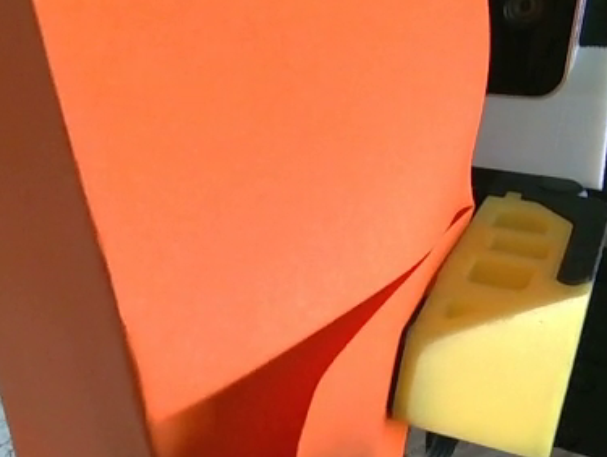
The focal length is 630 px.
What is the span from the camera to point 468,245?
125 millimetres

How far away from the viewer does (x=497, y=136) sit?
0.567 ft

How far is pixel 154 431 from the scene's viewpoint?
0.208 feet

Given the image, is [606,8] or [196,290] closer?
[196,290]

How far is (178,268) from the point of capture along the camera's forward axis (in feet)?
0.205

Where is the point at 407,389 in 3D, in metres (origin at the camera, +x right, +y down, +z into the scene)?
(0.016, 0.026, 0.100)

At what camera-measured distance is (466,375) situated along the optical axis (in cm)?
10.3

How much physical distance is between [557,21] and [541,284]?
0.073 metres

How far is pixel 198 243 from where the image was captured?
6.4 cm

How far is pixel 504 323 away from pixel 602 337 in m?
0.073

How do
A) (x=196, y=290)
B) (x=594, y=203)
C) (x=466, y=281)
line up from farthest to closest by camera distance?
(x=594, y=203), (x=466, y=281), (x=196, y=290)

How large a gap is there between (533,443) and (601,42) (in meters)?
0.096

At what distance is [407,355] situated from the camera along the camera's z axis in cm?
10.0

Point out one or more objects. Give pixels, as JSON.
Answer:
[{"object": "folded paper", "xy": [224, 227]}]

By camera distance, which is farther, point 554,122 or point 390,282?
point 554,122

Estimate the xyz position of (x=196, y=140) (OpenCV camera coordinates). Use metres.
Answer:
(-0.011, -0.009, 0.062)

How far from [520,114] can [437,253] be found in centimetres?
7.7

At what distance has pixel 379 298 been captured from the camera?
91 mm
